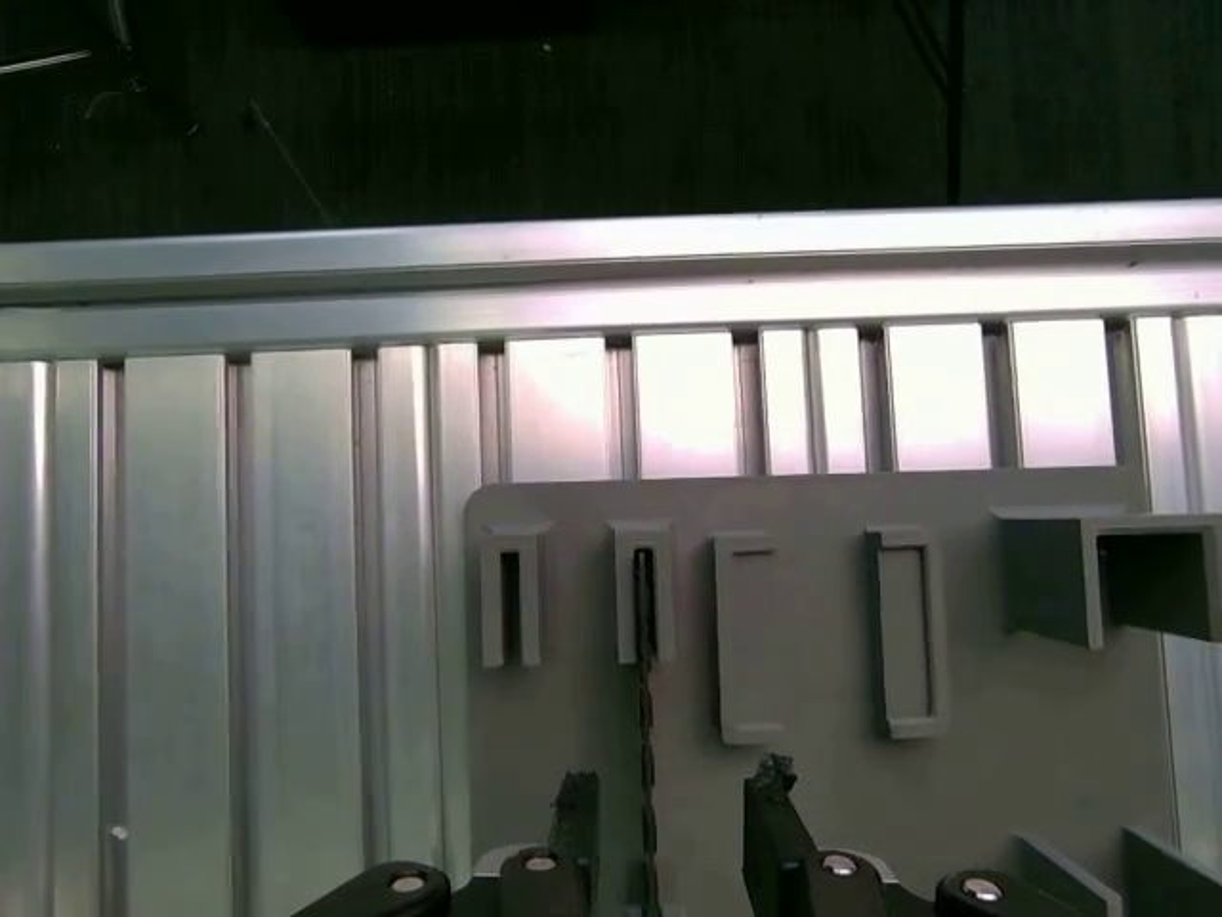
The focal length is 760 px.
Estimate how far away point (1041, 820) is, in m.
0.222
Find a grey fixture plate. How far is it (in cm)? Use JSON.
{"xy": [846, 621], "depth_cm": 22.5}
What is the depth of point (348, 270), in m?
0.233
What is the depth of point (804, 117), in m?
1.042
